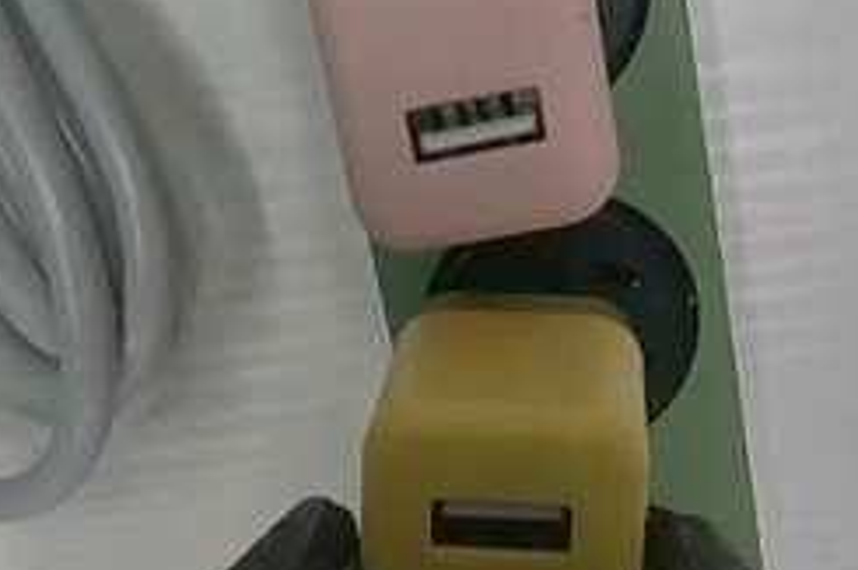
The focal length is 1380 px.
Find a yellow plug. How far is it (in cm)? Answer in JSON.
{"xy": [502, 529], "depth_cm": 12.2}
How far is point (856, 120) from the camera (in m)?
0.206
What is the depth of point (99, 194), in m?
0.177
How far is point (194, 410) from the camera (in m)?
0.212
